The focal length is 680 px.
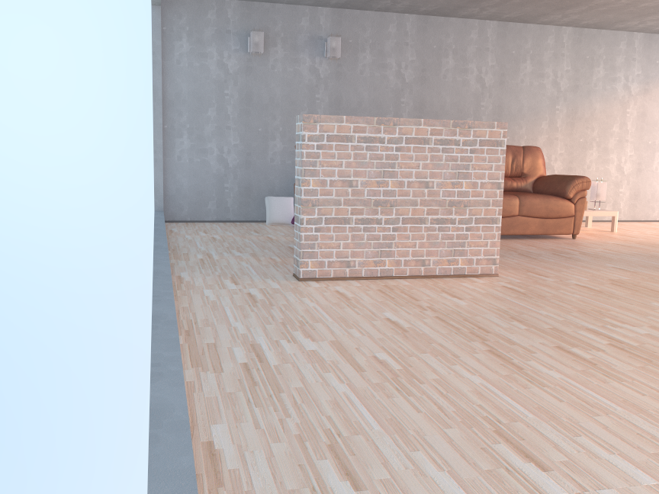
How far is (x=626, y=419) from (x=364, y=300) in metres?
1.84

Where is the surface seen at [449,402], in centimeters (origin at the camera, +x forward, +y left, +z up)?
(227, -41, -52)

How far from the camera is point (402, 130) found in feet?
14.4

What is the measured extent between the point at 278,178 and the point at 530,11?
3445 mm

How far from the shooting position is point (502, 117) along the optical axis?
8508 millimetres

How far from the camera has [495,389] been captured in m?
2.41

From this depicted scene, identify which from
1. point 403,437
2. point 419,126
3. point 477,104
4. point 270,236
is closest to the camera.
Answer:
point 403,437

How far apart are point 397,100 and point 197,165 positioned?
98.3 inches

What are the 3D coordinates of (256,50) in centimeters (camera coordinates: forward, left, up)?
(748, 80, 216)

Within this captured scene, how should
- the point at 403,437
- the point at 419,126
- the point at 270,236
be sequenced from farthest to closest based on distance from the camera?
the point at 270,236 → the point at 419,126 → the point at 403,437

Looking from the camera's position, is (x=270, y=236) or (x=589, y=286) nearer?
(x=589, y=286)

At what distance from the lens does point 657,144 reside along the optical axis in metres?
9.12

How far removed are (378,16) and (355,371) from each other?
625 cm

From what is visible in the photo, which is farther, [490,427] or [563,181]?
[563,181]

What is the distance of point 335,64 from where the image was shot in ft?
25.9

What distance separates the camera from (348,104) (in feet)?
26.3

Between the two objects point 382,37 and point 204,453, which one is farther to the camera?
point 382,37

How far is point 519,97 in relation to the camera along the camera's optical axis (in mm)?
8524

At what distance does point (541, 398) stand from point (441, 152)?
2.43 meters

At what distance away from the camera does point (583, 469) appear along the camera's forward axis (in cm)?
180

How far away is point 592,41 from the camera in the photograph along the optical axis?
28.4 feet

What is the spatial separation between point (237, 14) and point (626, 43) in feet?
16.5

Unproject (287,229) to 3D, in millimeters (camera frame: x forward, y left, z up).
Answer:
(7234, 453, 183)
